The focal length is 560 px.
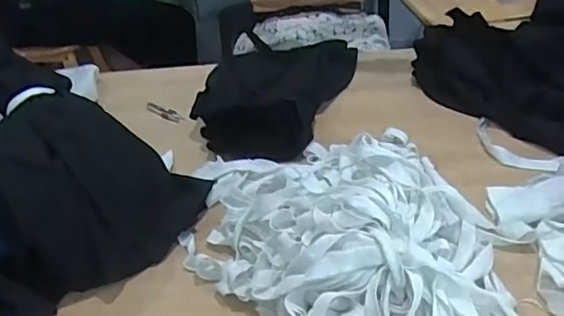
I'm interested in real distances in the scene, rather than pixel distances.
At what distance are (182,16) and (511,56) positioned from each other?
1332mm

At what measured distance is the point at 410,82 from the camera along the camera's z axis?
1.089 m

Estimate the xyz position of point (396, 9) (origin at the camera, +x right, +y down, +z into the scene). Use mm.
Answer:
(403, -524, 1970)

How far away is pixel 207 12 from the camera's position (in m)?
2.428

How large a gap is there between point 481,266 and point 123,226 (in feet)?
1.496

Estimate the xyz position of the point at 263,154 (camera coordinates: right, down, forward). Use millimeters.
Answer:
(-30, -6, 919)

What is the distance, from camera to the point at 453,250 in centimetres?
67.6

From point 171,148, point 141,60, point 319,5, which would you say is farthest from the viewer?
point 141,60

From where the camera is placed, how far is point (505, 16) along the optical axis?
142.9 cm

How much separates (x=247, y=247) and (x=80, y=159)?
24.6 centimetres

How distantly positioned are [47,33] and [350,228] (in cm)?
142.1

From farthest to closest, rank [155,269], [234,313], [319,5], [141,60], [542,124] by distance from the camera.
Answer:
[141,60] → [319,5] → [542,124] → [155,269] → [234,313]

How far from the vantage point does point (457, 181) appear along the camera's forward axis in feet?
2.943

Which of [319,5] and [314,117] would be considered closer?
[314,117]

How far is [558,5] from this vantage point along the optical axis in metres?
1.384

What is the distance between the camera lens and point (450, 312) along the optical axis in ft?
1.834

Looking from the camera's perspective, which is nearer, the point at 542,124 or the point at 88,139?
the point at 88,139

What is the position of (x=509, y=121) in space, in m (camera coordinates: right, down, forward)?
(0.373, -0.060, 0.918)

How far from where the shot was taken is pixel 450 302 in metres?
0.565

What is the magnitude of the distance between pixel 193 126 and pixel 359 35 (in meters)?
0.494

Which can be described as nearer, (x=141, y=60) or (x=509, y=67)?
(x=509, y=67)

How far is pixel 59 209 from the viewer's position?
2.293ft

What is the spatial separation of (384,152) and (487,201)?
17.3 centimetres
